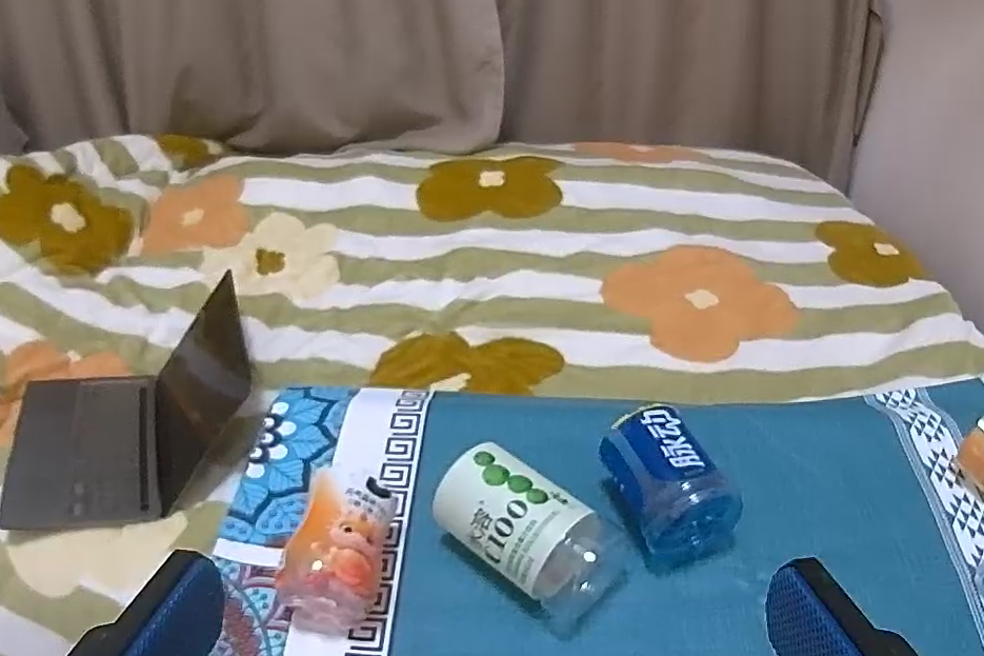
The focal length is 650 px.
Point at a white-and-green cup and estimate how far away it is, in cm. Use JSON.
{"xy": [524, 533], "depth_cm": 35.3}
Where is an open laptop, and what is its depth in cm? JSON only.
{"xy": [134, 423], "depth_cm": 76.8}
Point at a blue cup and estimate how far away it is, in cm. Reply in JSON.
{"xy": [669, 488], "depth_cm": 37.4}
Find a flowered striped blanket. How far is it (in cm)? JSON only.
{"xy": [481, 254], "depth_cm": 102.1}
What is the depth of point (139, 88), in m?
1.265
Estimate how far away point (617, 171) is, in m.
1.214
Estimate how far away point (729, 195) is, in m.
1.178
